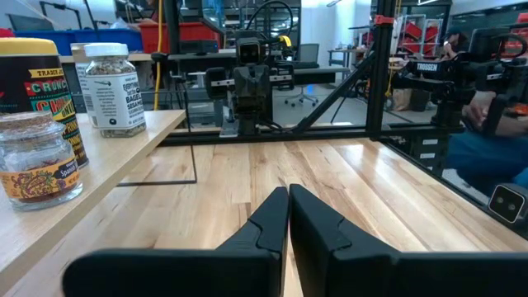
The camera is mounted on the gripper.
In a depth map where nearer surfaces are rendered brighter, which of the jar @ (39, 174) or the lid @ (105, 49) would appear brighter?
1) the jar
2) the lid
1

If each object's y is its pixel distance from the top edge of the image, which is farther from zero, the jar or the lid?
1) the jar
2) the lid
1

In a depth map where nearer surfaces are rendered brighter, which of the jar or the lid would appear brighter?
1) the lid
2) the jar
2

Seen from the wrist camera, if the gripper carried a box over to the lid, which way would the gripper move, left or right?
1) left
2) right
1

